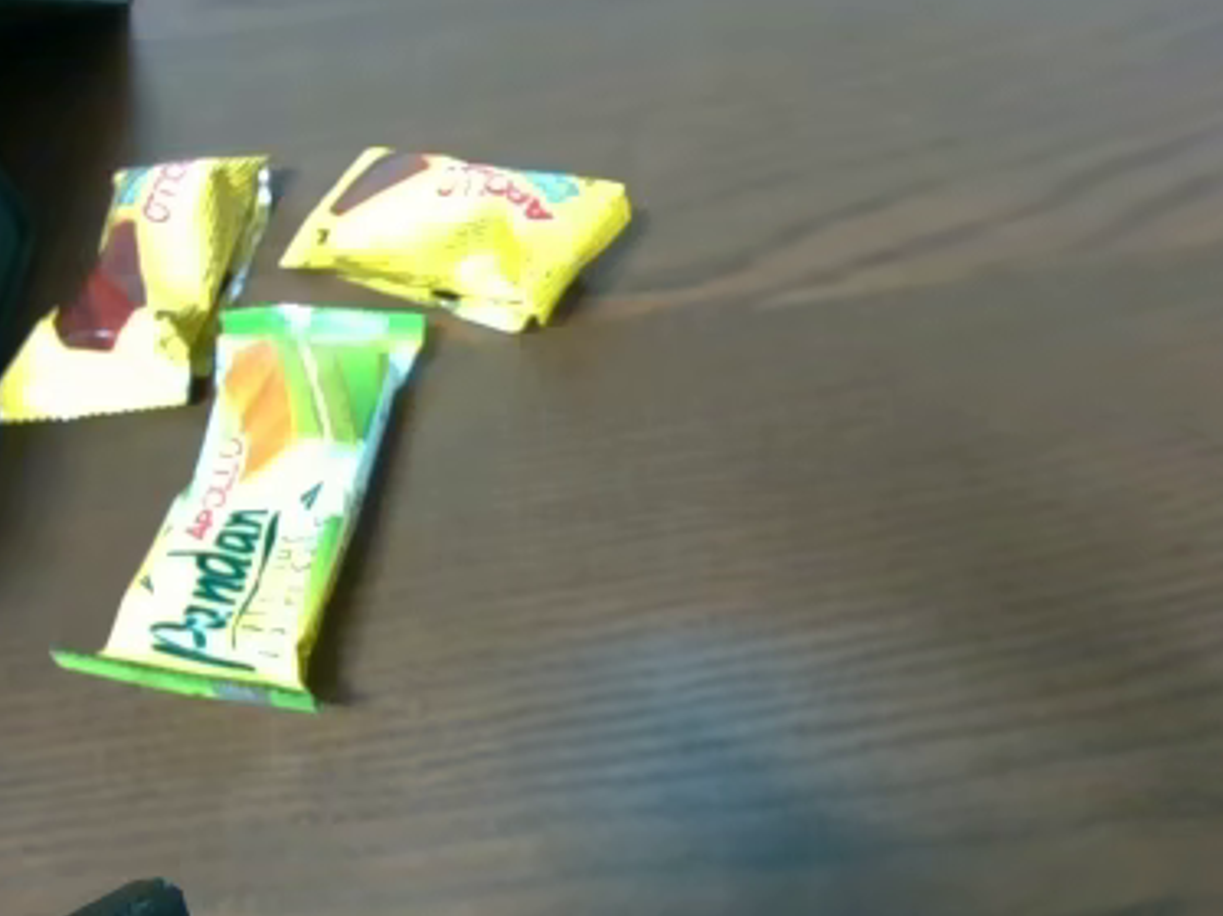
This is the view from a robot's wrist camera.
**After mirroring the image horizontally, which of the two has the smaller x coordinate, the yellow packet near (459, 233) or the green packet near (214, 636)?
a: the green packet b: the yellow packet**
b

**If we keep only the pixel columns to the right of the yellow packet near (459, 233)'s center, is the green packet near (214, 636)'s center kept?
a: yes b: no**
b

